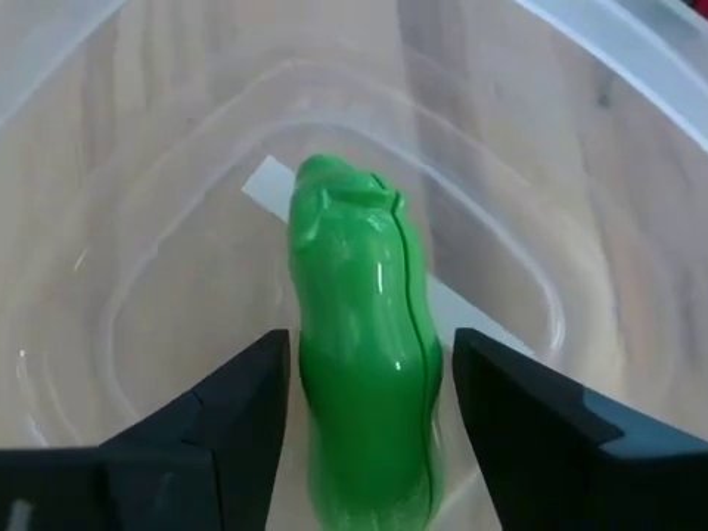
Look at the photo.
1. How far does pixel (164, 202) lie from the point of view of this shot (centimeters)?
13.0
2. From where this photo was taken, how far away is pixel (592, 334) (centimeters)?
12.3
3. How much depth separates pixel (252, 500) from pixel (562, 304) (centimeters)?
4.9
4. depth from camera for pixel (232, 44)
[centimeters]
13.5
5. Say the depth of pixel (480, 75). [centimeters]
13.2
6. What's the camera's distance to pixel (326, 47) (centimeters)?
13.5
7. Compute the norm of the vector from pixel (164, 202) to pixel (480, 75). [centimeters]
9.3
